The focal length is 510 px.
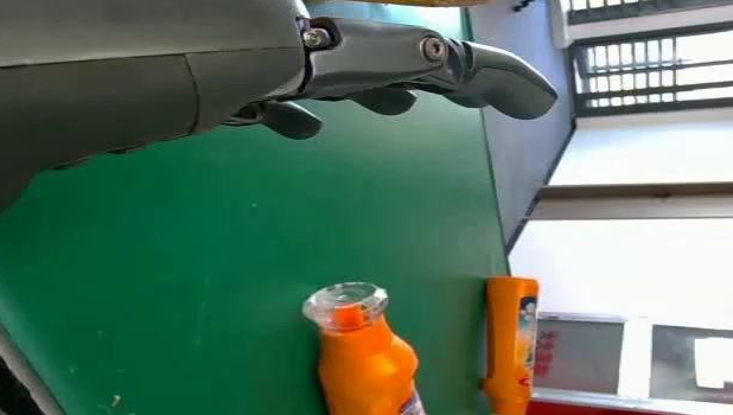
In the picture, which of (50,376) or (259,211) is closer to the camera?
(50,376)

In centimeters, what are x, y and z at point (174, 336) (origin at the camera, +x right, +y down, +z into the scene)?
(-11.3, 7.6, 30.5)

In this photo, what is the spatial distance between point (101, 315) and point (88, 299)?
12 mm

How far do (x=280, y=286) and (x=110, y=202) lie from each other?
5.53 inches

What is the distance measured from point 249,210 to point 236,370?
4.25 inches

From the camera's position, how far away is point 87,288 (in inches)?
10.38

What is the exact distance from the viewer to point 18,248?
238mm

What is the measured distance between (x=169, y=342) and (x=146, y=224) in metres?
0.070

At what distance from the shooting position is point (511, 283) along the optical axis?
25.63 inches

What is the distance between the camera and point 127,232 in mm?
284

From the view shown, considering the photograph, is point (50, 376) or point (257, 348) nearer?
point (50, 376)

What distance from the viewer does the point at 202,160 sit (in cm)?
32.7

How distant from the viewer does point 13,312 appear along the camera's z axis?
23.4 centimetres

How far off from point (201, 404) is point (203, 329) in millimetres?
46

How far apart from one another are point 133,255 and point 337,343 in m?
0.158

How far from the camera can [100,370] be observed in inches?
10.52

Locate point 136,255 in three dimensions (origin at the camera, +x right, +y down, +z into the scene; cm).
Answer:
(-12.6, 2.7, 28.8)

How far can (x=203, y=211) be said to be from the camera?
0.327 m

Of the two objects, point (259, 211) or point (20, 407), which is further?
point (259, 211)

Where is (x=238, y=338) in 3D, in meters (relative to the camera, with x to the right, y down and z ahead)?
(-0.085, 0.088, 0.346)

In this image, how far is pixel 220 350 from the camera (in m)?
0.332
